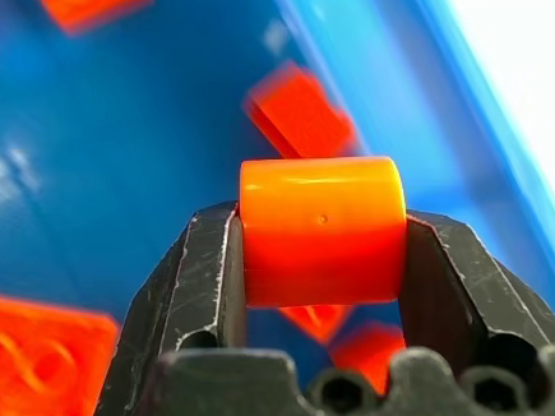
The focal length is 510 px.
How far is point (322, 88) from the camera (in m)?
0.16
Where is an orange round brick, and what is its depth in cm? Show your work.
Pixel: (320, 231)
Opposite edges: (321, 158), (325, 303)
Size in the image = √((325 - 321)² + (303 - 158)²) = 145 px
Physical size ≈ 2.9 cm
Depth = focal length × physical size / size in the image = 510 × 2.9 / 145 = 10.2 cm
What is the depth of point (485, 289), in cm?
6.9
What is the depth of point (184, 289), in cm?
6.9
